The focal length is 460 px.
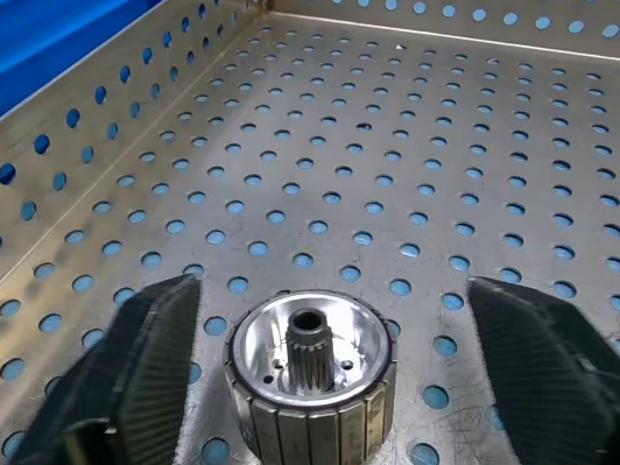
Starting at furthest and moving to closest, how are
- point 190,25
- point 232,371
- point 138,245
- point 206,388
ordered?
point 190,25 > point 138,245 > point 206,388 > point 232,371

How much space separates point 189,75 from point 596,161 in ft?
0.595

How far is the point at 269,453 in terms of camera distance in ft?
0.331

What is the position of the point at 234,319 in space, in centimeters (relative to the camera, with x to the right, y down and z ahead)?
(-2.3, 2.6, 13.5)

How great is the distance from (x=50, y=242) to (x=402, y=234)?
0.121 m

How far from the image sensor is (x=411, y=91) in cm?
22.2

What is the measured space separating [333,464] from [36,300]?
101 millimetres

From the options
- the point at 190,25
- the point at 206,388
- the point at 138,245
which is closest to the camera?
the point at 206,388

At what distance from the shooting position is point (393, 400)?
0.108 m

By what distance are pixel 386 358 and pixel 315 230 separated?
70mm

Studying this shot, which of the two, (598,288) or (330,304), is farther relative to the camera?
(598,288)

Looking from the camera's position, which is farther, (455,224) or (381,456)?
(455,224)

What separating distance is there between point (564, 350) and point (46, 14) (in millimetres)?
181

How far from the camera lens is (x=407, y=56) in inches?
9.63

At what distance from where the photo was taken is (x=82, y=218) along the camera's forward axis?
0.158 m

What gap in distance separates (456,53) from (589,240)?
132 millimetres

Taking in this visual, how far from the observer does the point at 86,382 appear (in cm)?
6.1

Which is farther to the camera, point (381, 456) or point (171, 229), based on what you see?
point (171, 229)

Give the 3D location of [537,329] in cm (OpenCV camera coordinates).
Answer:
(3.7, 1.6, 7.6)

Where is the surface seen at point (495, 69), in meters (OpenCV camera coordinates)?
(0.093, -0.082, 0.237)

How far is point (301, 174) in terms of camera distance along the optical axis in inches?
7.09

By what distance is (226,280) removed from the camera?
0.145m

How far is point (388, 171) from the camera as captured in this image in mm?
182
